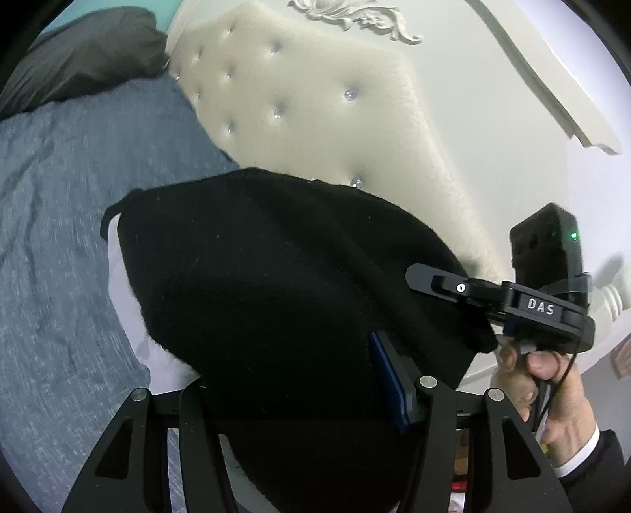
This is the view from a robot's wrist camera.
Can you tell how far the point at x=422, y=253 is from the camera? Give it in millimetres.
152 mm
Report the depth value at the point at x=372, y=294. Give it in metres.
0.131 m
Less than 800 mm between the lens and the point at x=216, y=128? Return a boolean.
true
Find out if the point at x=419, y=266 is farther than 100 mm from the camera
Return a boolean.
true
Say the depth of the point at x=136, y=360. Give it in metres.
0.185 m
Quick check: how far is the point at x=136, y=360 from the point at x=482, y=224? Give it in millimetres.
437 mm
